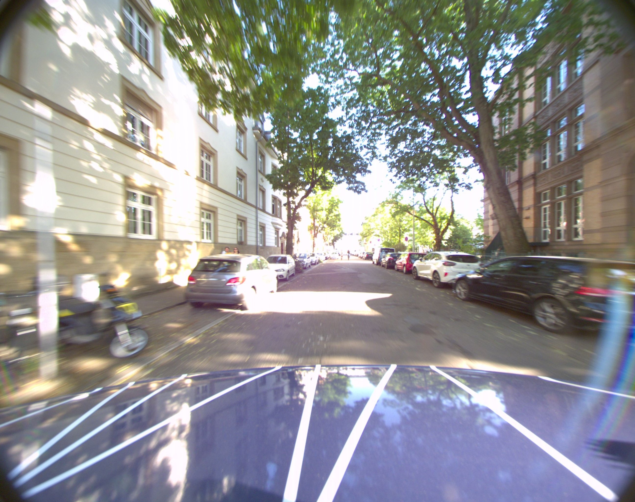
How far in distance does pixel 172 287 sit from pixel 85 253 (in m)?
3.35

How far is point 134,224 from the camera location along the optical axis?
772cm

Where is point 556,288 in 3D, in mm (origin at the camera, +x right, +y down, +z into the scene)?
(4518, 669, 4234)

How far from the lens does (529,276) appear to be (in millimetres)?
4951

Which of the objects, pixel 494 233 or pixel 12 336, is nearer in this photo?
pixel 12 336

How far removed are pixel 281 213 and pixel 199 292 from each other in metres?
19.1

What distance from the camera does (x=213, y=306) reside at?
564 cm

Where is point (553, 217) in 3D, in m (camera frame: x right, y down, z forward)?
(15.10, -2.33, 14.34)

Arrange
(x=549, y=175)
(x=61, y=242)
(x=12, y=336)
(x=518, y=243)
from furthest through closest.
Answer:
1. (x=549, y=175)
2. (x=518, y=243)
3. (x=61, y=242)
4. (x=12, y=336)

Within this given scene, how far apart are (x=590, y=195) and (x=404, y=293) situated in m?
12.2

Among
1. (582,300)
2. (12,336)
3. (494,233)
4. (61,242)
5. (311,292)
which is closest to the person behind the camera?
(12,336)

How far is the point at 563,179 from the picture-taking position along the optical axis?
13469 millimetres

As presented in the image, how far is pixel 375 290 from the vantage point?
8.98 metres

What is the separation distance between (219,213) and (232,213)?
1.43 meters

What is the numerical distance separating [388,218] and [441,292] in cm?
3348

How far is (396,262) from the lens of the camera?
16957 millimetres

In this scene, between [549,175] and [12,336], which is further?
[549,175]

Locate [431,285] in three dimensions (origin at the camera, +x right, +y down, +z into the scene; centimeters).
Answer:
(531, 149, 1050)

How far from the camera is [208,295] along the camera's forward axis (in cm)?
571

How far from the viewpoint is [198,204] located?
10709 mm

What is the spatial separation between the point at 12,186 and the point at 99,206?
1.70m

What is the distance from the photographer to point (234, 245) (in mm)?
14230
